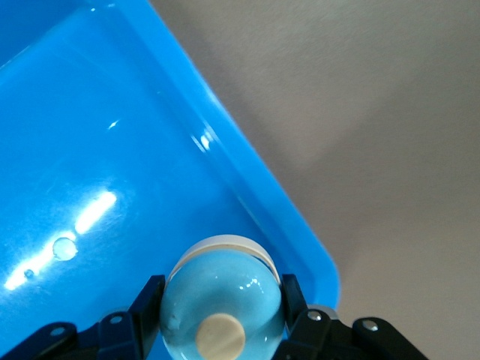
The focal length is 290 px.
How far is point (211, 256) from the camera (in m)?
0.132
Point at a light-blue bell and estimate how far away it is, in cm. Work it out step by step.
Position in the image: (223, 304)
Endpoints: (162, 297), (281, 297)
Apparent size = 281 - 162 = 119 px
True size: about 5.3 cm
Distance from the camera = focal length * true size / apparent size = 290 * 5.3 / 119 = 12.9 cm
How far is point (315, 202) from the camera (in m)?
0.197
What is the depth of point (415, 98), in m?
0.192
